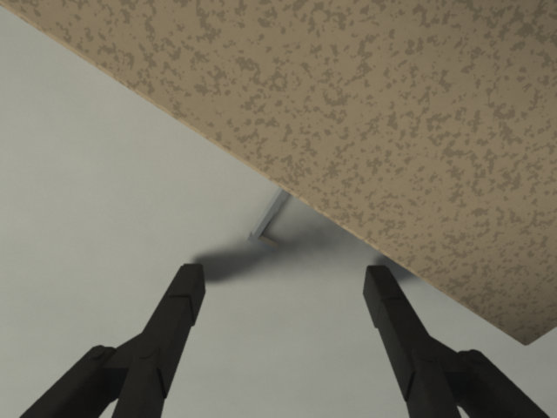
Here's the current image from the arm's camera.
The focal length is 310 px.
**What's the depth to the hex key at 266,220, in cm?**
13.0

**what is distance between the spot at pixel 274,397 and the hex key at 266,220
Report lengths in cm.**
12.5

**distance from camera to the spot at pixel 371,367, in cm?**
17.7

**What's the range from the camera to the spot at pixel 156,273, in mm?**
149

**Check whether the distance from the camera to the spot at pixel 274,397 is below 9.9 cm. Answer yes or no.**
No

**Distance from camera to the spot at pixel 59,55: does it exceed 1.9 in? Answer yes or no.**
Yes

